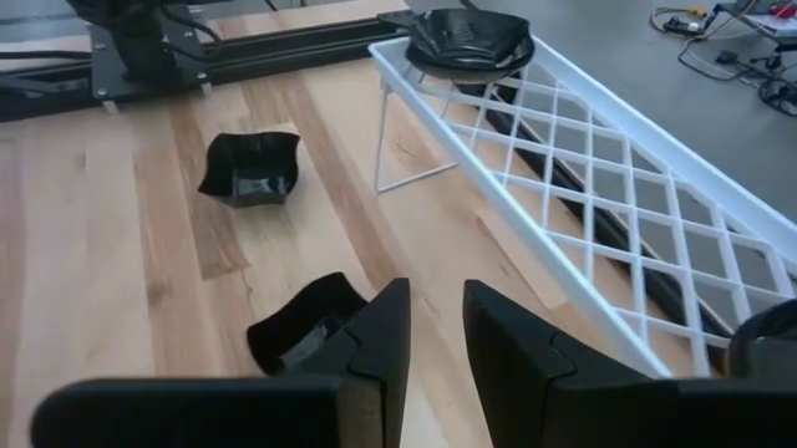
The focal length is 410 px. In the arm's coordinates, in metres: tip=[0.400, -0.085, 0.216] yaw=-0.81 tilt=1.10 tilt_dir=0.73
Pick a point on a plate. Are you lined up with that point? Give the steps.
Plate: pixel (305, 326)
Where the gripper would land if lowered straight down: below the image
Gap right in the image: about -0.071 m
Gap up in the image: about 0.091 m
Image right, in the arm's axes = (cos(yaw), sin(yaw)) = (cos(-0.81), sin(-0.81)) = (0.689, -0.724)
Image up, in the arm's axes = (-sin(yaw), cos(yaw)) = (0.724, 0.689)
Move = gap right * image right + gap up * image up = -0.071 * (0.689, -0.724) + 0.091 * (0.724, 0.689) = (0.017, 0.114) m
New position = tip + move = (0.400, -0.085) + (0.017, 0.114) = (0.417, 0.029) m
Length of the move = sqrt(0.017^2 + 0.114^2) = 0.115 m
Lined up (within 0.02 m)? 0.115 >= 0.02, so no
